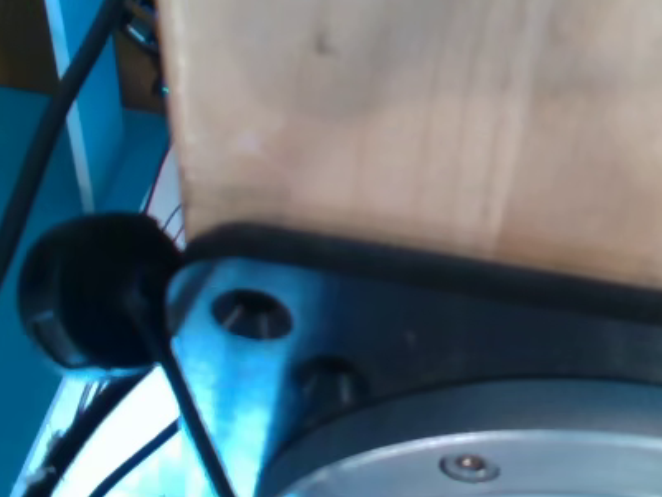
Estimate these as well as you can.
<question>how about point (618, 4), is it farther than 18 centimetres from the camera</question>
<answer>nope</answer>
